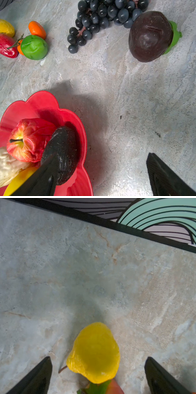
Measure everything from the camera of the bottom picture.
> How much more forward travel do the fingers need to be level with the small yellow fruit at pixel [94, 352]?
Around 11 mm forward.
